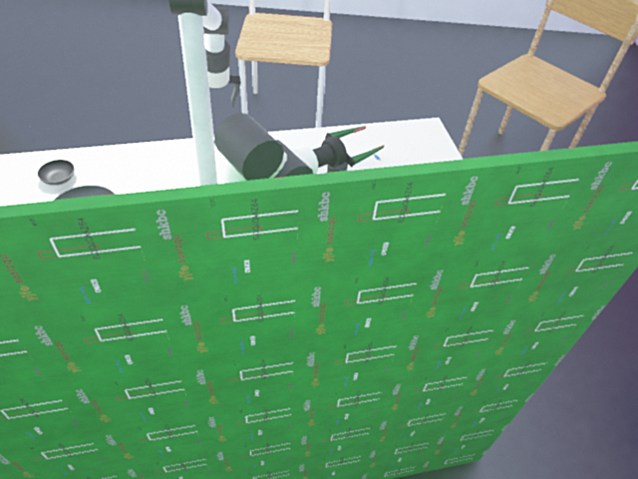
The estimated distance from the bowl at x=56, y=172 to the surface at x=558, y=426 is 1.79 meters.
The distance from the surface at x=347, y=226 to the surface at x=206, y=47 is 0.74 meters.
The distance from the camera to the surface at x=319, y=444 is 1.32 meters.
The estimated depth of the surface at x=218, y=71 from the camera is 1.28 meters.
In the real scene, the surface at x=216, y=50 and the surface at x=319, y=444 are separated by 0.99 meters, point to point.
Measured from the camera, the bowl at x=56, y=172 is 1.44 meters away.
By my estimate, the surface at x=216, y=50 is 1.24 meters from the camera.
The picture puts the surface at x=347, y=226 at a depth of 0.72 meters.
